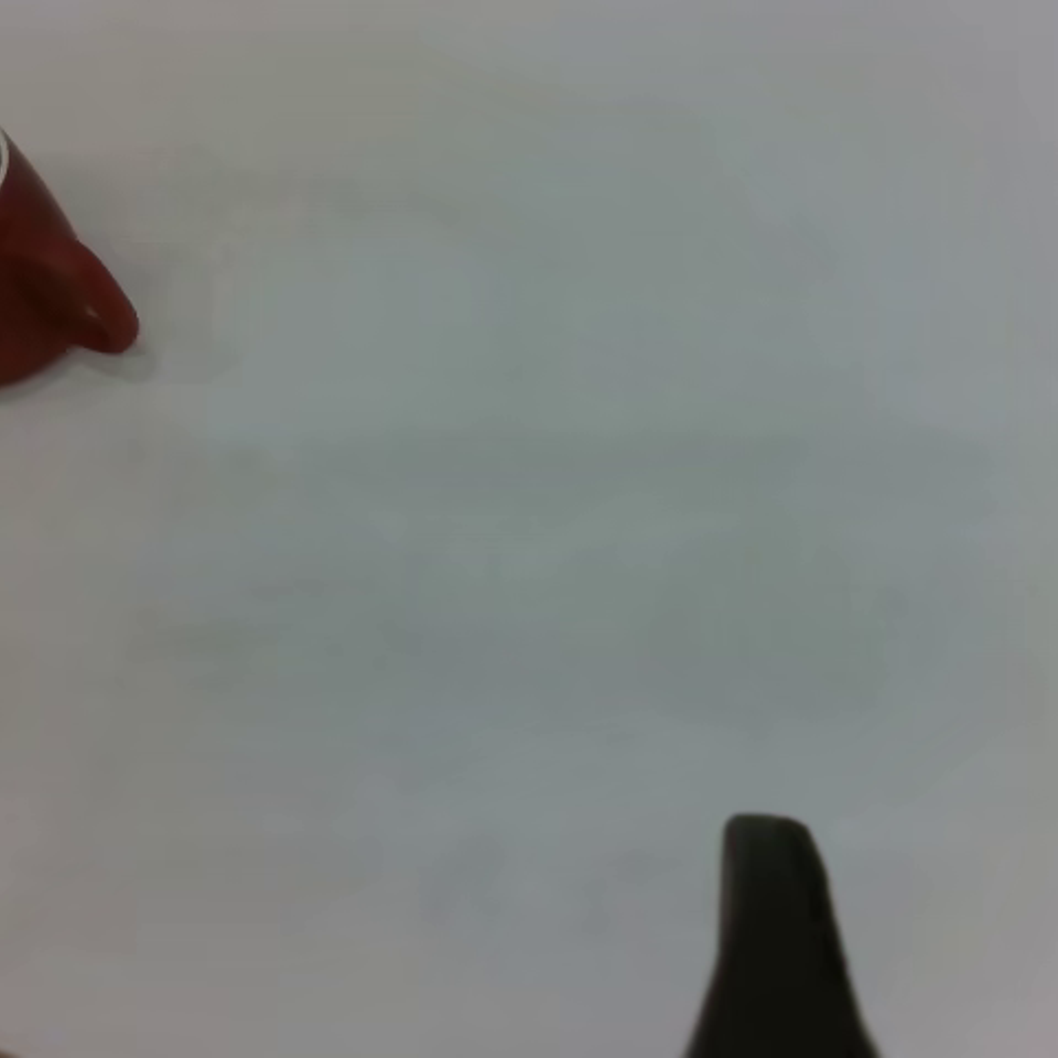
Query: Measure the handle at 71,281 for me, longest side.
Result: 2.3 inches end to end.
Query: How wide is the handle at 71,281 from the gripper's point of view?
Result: Maybe 1.2 inches.
